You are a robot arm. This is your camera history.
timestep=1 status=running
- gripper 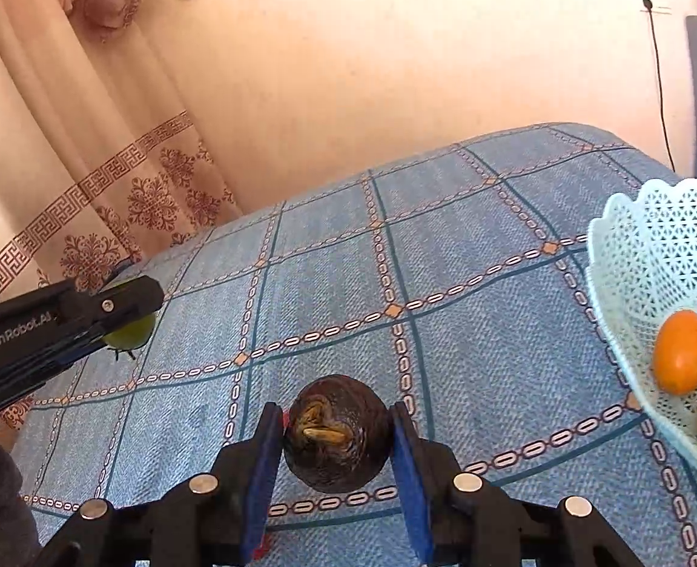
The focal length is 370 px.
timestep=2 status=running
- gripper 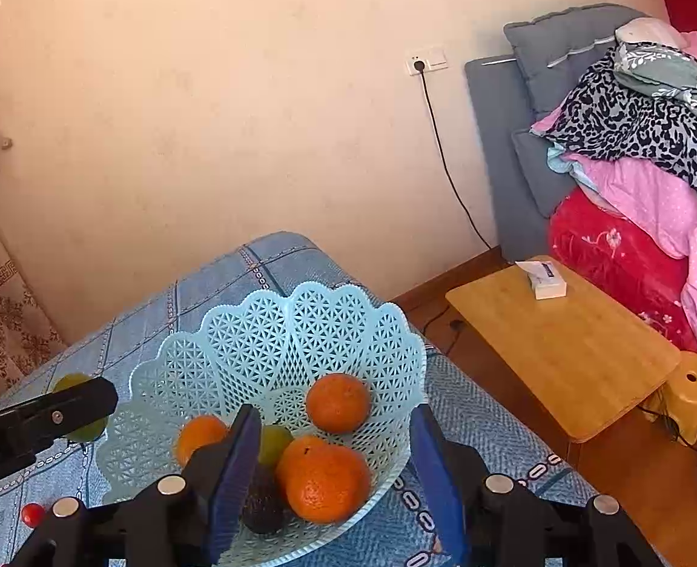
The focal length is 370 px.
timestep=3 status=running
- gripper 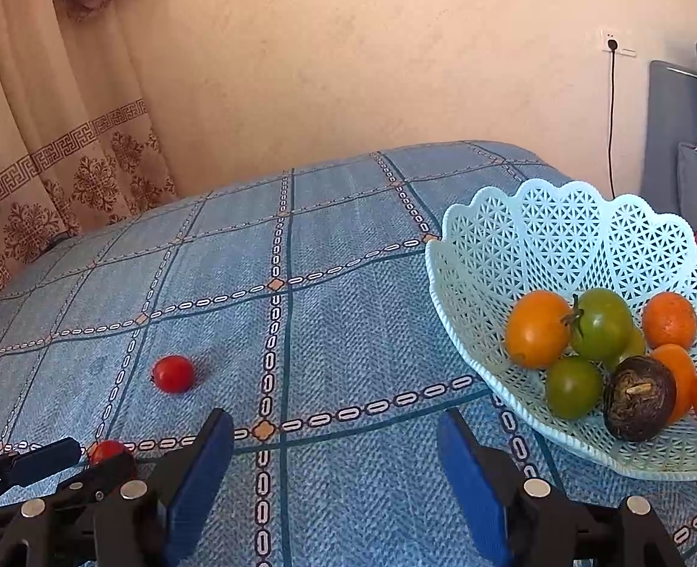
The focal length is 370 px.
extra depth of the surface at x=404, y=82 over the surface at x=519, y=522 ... 90.4 centimetres
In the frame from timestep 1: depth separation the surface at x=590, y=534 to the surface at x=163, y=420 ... 20.6 centimetres
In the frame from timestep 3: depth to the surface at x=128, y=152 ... 94.9 centimetres
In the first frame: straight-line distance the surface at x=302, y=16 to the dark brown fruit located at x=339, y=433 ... 105.3 centimetres
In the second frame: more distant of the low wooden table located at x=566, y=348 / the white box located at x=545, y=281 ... The white box
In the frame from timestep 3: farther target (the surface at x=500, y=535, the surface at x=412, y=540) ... The surface at x=412, y=540
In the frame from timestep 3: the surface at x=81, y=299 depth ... 32.4 centimetres
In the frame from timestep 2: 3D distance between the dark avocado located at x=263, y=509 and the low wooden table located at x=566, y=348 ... 80.9 centimetres
